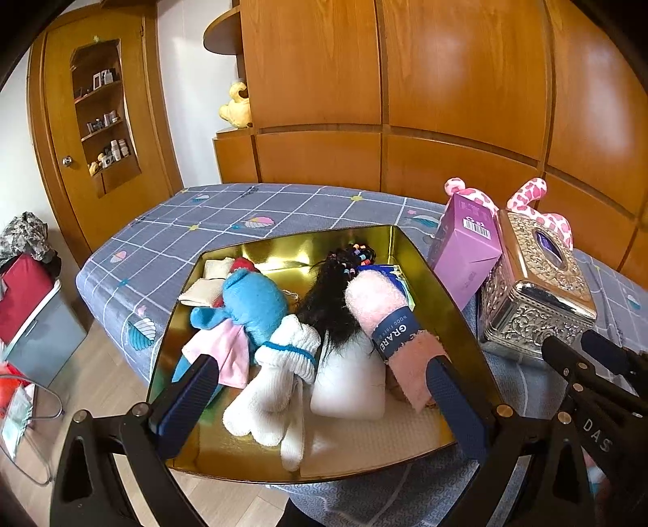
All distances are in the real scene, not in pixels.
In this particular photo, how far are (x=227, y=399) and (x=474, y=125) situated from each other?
628 mm

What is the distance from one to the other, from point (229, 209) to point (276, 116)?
0.30 m

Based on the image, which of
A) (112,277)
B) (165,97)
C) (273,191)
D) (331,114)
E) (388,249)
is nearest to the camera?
(388,249)

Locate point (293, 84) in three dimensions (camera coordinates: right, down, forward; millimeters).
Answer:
(-75, -505, 487)

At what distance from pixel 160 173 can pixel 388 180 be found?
175.7 cm

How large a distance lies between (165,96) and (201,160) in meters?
0.65

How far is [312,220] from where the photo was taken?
0.47 m

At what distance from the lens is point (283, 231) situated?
44.3 centimetres

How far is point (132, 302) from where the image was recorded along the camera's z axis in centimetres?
32.5

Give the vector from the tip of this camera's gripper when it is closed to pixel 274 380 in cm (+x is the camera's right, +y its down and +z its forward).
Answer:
(-3.7, 4.2, 5.1)

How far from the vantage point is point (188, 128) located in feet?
4.29

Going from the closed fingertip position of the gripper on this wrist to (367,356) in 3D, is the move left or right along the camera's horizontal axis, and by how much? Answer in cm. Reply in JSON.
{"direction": "right", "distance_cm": 3.8}

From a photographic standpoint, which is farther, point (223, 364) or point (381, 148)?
point (381, 148)

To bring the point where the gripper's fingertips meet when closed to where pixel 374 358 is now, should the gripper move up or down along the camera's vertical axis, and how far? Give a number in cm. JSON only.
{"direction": "down", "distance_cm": 3.0}

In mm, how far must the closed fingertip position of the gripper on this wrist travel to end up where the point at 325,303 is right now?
103

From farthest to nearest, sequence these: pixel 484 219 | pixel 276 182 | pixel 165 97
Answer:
pixel 165 97 > pixel 276 182 > pixel 484 219

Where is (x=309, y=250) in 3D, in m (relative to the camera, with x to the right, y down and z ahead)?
(-0.018, -0.044, 0.342)

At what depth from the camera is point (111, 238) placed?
1.813 ft

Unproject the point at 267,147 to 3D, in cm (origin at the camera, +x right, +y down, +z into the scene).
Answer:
(-16.1, -39.7, 64.4)

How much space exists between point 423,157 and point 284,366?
0.53 m

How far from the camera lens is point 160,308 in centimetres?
31.1

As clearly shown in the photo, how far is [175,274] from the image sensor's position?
376 mm

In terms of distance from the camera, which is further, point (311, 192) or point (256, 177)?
point (256, 177)

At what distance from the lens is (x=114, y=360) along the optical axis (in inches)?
31.04

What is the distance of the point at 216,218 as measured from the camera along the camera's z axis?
1.749 feet

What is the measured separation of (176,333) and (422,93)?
60.5 centimetres
